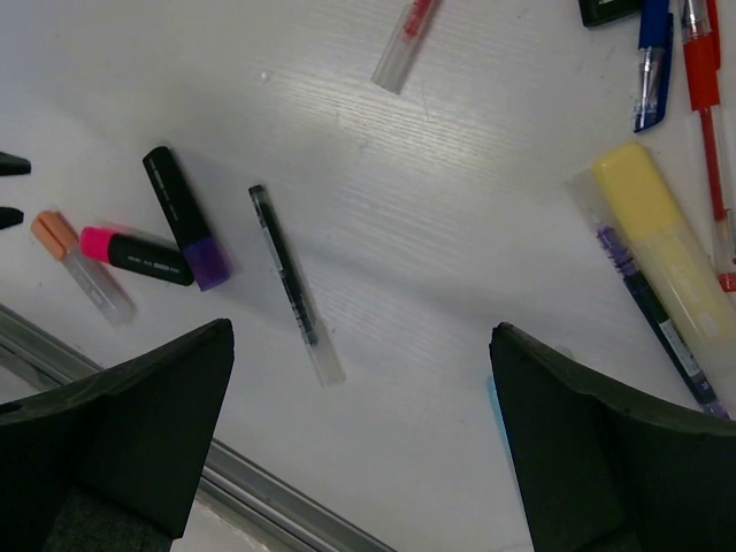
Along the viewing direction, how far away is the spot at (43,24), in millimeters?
345 mm
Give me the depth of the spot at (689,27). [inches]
8 in
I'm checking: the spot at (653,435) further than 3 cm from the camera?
yes
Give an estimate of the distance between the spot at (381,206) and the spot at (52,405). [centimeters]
21 cm
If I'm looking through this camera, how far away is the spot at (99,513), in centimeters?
8 cm
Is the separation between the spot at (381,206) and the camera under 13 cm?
no
